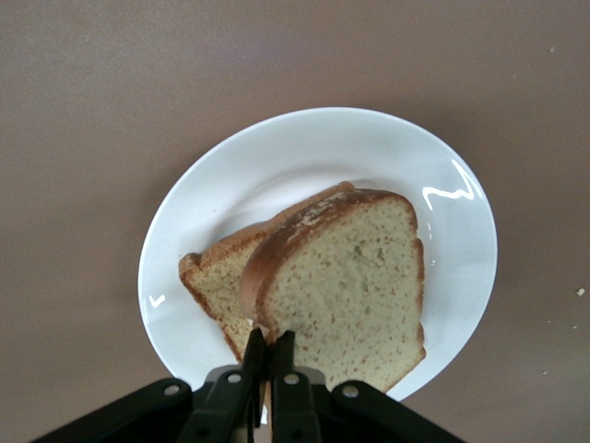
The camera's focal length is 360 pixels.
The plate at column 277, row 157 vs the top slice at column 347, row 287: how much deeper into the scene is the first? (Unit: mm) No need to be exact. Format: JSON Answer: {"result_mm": 33}
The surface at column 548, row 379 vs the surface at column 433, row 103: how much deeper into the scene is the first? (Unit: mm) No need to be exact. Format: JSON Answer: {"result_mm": 104}
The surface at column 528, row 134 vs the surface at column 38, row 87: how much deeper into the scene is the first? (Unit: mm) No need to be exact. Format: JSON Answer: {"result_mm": 49}
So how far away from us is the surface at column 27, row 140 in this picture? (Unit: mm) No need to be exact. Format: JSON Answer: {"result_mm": 199}
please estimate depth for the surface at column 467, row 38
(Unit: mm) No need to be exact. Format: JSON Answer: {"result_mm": 211}
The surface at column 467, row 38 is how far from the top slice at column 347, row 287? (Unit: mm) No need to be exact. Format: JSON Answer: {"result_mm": 167}
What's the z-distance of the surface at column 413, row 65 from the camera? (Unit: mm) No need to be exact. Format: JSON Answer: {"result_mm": 213}
